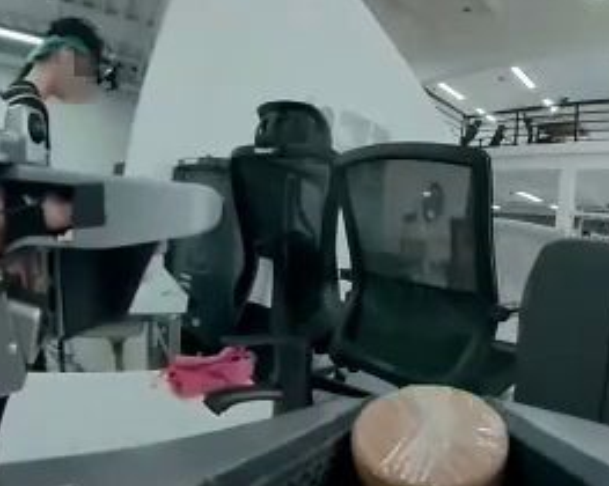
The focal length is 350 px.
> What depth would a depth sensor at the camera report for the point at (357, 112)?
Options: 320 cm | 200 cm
320 cm
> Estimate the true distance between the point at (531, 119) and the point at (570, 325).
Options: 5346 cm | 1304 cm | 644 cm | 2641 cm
644 cm
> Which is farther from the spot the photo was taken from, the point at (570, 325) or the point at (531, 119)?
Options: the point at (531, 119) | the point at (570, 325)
the point at (531, 119)
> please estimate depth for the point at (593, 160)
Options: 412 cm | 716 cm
412 cm
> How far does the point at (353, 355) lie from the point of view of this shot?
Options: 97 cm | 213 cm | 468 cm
97 cm
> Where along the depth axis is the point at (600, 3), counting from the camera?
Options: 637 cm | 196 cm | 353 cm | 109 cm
353 cm
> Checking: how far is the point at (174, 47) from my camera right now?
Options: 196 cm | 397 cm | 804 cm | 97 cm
196 cm
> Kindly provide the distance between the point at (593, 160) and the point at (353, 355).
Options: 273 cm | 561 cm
561 cm
